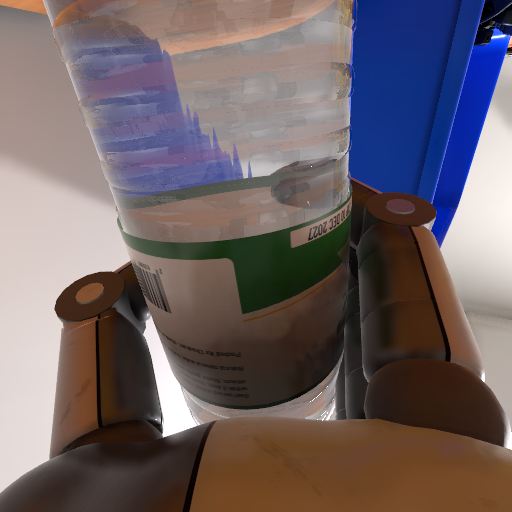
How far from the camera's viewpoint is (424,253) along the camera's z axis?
0.198 ft

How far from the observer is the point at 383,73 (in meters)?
0.210

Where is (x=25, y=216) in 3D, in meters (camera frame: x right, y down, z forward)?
(-0.254, -0.044, 0.311)

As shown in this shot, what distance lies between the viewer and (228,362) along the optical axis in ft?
0.218

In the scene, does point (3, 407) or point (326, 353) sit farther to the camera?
point (3, 407)

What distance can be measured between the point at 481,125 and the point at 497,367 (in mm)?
2098

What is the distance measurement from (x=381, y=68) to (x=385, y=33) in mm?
21

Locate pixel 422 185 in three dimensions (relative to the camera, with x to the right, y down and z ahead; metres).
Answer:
(0.126, -0.053, 0.212)

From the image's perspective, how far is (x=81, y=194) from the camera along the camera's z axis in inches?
14.18

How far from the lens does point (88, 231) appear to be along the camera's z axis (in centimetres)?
37.5

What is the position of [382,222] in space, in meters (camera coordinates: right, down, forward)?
(0.032, -0.009, 0.072)

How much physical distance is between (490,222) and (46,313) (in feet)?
8.897

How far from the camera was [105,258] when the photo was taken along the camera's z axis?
0.403 m

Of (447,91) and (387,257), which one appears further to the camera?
(447,91)

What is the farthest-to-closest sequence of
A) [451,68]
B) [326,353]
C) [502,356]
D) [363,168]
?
1. [502,356]
2. [363,168]
3. [451,68]
4. [326,353]

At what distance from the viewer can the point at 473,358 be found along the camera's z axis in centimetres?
4.4

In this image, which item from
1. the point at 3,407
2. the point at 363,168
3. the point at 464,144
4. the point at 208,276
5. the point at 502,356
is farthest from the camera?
the point at 502,356

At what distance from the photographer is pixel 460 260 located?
233.4 cm

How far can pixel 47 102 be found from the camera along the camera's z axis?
31.3 cm

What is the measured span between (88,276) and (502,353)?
2814 millimetres

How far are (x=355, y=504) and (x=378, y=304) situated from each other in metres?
0.035

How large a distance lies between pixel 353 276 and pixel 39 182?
0.368m

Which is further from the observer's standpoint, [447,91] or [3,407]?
[3,407]
